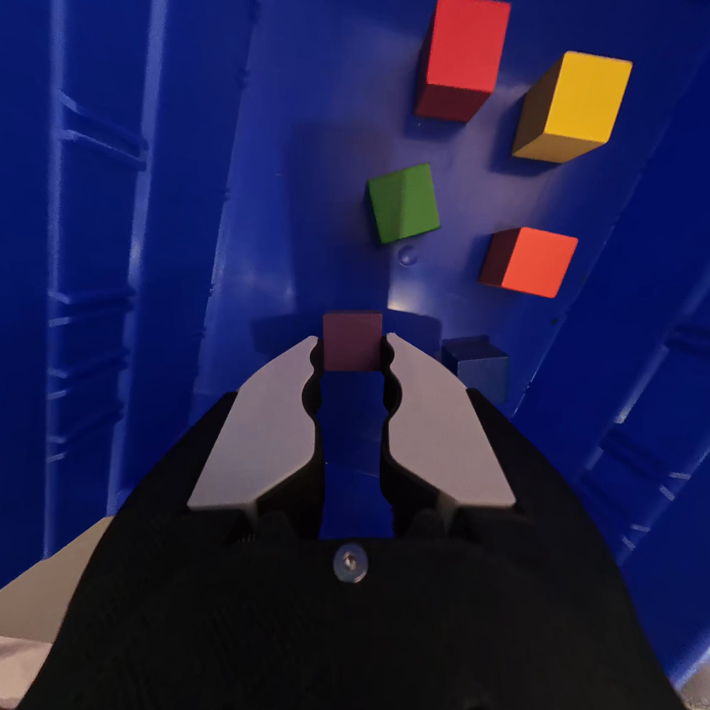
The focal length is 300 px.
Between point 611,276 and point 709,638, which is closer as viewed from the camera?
point 709,638

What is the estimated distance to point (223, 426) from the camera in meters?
0.08

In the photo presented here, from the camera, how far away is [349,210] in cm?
14.4

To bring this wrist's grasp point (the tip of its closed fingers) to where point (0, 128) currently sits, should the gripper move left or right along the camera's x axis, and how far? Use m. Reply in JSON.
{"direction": "left", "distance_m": 0.070}

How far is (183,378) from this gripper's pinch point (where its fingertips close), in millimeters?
91

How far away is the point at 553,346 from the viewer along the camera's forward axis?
0.16 metres

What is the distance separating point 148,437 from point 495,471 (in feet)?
0.49

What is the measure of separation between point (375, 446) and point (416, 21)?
0.667ft

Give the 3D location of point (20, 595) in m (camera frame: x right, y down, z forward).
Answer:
(-0.247, 0.178, 0.220)

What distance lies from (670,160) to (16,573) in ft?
0.96

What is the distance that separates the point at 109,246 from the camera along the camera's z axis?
9.1 cm

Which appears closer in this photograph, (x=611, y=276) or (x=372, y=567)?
(x=372, y=567)

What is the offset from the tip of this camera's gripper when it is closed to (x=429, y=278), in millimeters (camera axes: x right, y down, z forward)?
(40, -33, 8)

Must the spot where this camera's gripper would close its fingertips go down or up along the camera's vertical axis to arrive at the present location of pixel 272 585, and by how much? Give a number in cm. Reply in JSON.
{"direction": "down", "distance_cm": 4.3}

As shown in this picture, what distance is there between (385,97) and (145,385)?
0.16m

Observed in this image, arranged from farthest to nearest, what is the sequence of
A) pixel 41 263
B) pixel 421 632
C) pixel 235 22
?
pixel 235 22 > pixel 41 263 > pixel 421 632

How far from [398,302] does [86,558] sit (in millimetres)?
279

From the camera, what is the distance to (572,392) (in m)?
0.14

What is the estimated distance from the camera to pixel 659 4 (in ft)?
0.40

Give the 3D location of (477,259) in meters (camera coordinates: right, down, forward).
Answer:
(0.062, -0.048, 0.151)

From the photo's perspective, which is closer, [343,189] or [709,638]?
[709,638]

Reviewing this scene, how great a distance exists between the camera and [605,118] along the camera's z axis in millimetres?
111

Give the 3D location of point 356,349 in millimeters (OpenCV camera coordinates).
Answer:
(1, -2, 126)

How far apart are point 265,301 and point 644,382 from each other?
169 millimetres

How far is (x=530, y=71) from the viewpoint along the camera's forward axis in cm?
12.8

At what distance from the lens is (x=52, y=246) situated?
0.249ft

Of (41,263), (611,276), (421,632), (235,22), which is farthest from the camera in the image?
(611,276)
